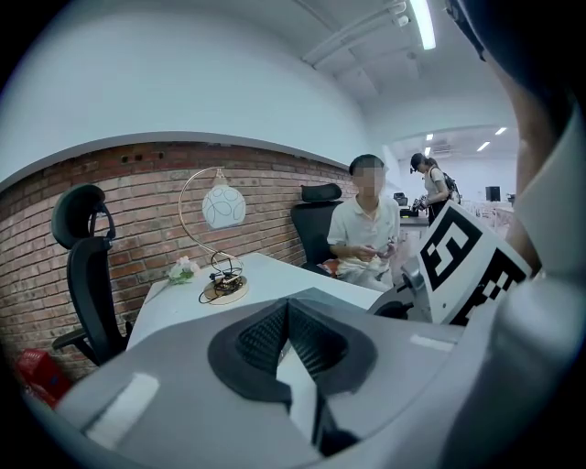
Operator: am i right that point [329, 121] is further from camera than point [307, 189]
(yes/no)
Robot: Yes.
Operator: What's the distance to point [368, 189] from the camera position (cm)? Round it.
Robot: 68 centimeters.
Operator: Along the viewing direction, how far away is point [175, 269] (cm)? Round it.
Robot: 49 centimeters.
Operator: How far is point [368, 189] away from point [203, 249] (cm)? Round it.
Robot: 95 centimeters.
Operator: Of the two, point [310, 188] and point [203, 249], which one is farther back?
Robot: Point [310, 188].
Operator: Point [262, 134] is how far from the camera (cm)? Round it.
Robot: 73 centimeters.
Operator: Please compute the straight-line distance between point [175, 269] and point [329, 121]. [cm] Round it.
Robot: 184 centimeters.
